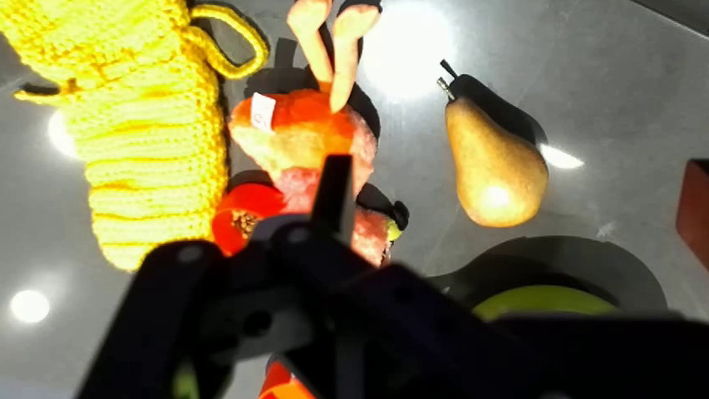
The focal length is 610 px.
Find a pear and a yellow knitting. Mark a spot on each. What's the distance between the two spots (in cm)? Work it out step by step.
Pear: pixel (495, 168), depth ≈ 42.1 cm
Yellow knitting: pixel (141, 131), depth ≈ 45.9 cm
Offset in the image plane ≈ 26.2 cm
Depth offset = 45.9 − 42.1 = 3.8 cm
Distance = √(offset in the image plane² + depth offset²) = √(26.2² + 3.8²) = 26.5 cm
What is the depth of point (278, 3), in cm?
45.1
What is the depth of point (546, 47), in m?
0.448
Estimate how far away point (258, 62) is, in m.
0.458
